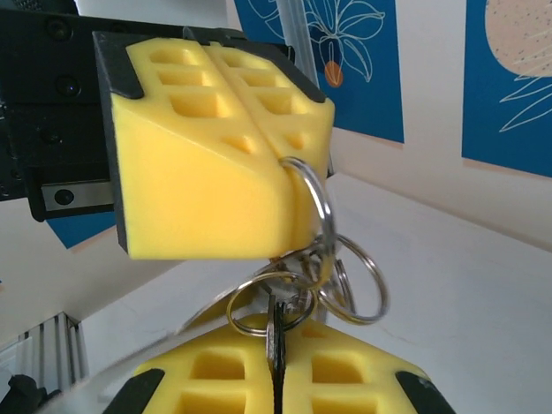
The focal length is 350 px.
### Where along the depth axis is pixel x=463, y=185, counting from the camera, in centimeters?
63.6 cm

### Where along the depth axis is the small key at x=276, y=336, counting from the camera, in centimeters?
7.2 cm

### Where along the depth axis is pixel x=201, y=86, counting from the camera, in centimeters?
7.4 cm

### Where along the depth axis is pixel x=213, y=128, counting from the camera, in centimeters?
6.3 cm

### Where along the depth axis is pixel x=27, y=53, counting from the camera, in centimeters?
9.3 cm

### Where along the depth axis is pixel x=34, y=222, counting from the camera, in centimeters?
64.4 cm

